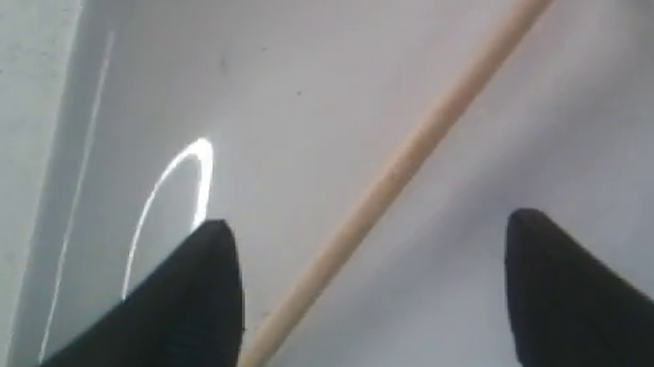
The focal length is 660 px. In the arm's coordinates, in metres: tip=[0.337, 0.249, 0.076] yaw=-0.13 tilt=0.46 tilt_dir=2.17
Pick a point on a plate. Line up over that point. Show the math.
Plate: at (334, 39)
Where the gripper would land: (439, 246)
Gap right in the image: about -0.033 m
Gap up in the image: about 0.059 m
Image right, in the arm's axes = (cos(yaw), sin(yaw)) = (cos(-0.13), sin(-0.13)) = (0.992, -0.130)
Image up, in the arm's axes = (-sin(yaw), cos(yaw)) = (0.130, 0.992)
Move = gap right * image right + gap up * image up = -0.033 * (0.992, -0.130) + 0.059 * (0.130, 0.992) = (-0.025, 0.063) m
New position = tip + move = (0.337, 0.249) + (-0.025, 0.063) = (0.312, 0.312) m
Length of the move = sqrt((-0.025)^2 + 0.063^2) = 0.068 m
Lined up already (within 0.02 m)? 0.068 >= 0.02, so no
